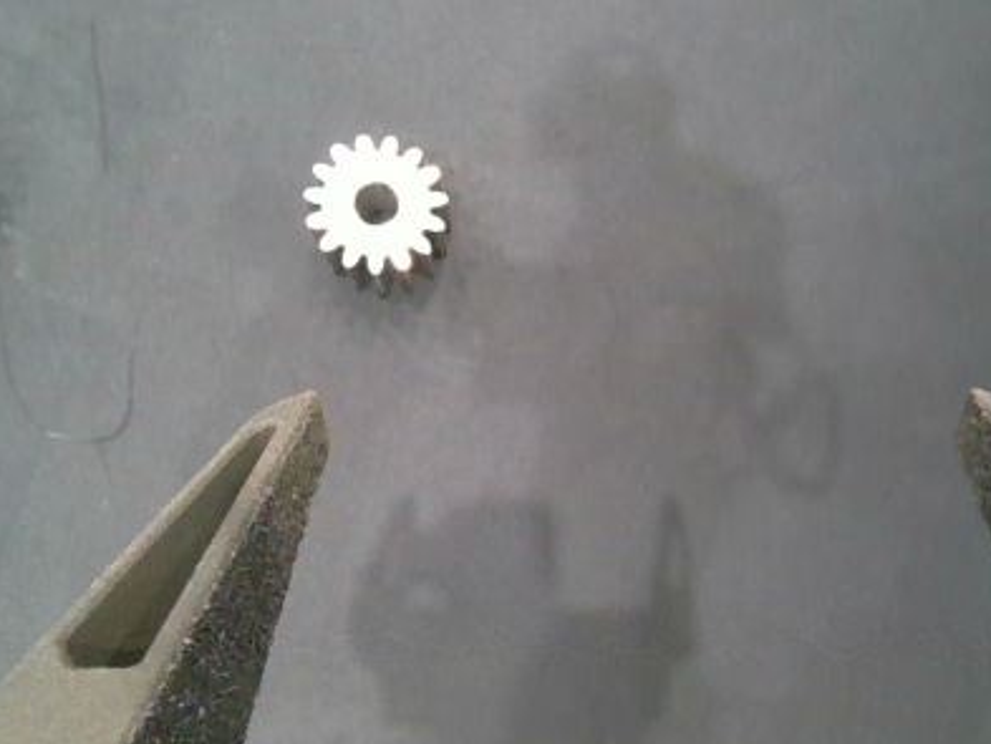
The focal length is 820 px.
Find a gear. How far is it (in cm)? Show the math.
Pixel: (379, 223)
Edges: (315, 238), (437, 190)
Span in pixels = sqrt((437 - 315)**2 + (238 - 190)**2) = 131 px
Real span ~ 4.7 cm
Distance = focal length * real span / span in pixels = 820 * 4.7 / 131 = 29.4 cm
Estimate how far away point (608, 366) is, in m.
0.33
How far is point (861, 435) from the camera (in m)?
0.34
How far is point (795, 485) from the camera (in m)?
0.34
